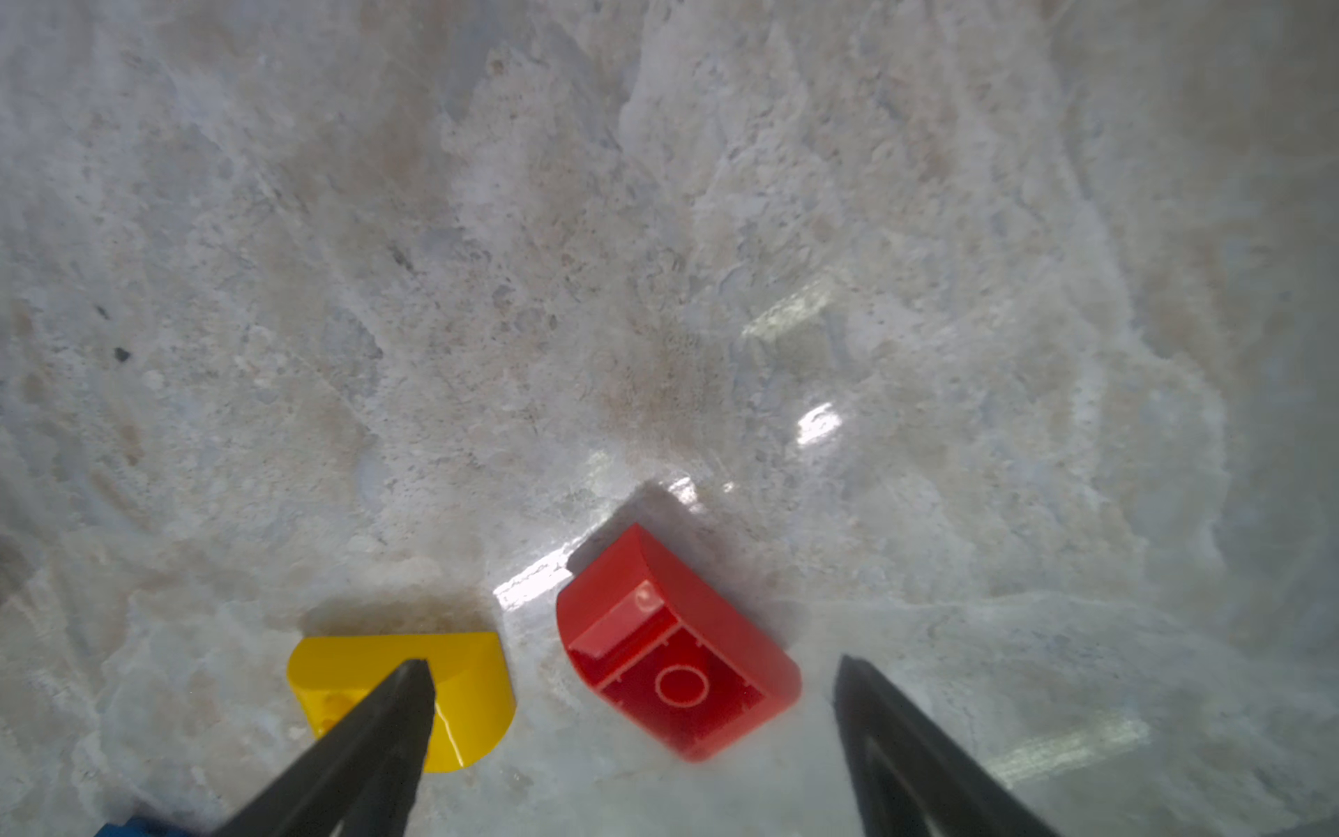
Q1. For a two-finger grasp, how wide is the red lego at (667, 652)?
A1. 36mm

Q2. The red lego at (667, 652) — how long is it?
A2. 58mm

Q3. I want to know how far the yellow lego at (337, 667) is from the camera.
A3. 135mm

